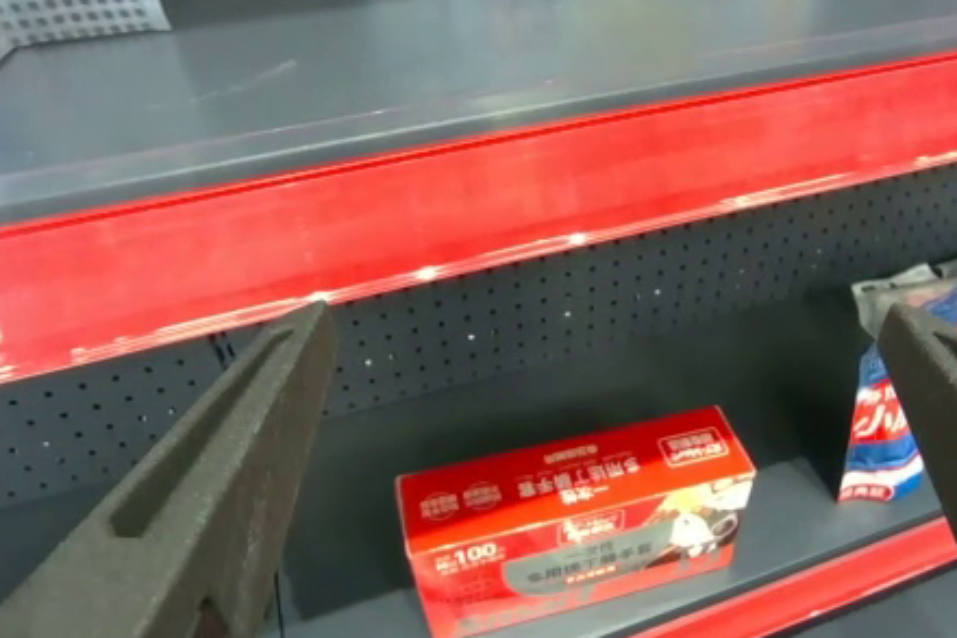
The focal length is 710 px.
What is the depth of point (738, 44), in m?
0.251
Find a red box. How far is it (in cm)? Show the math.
Pixel: (577, 523)
Edges: (409, 563), (753, 484)
Size in the image = sqrt((753 - 409)**2 + (563 - 484)**2) = 353 px
Actual size ~ 23.5 cm
Distance = focal length * actual size / size in the image = 710 * 23.5 / 353 = 47.3 cm
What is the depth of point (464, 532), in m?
0.449
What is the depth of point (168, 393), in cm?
60.1
